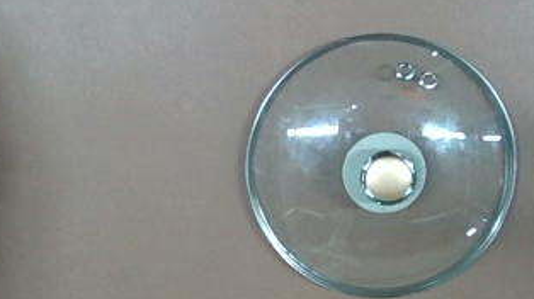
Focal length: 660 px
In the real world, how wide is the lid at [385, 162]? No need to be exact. 24 centimetres
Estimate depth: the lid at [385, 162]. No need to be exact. 54 centimetres
